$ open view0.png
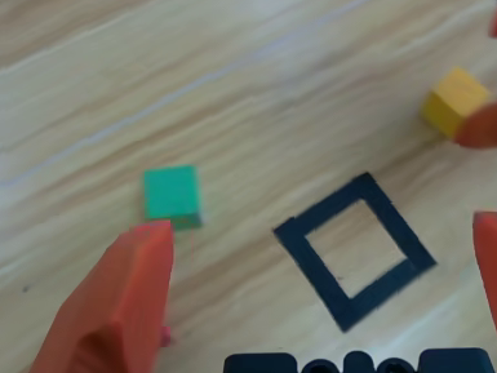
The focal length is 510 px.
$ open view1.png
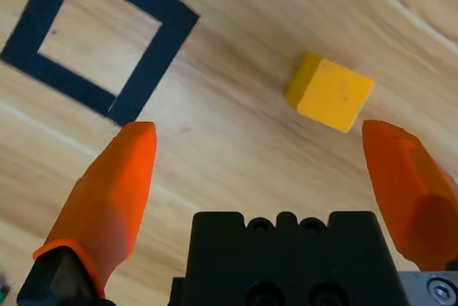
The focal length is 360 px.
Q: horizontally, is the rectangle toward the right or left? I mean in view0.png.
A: right
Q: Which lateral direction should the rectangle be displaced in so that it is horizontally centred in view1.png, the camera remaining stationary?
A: right
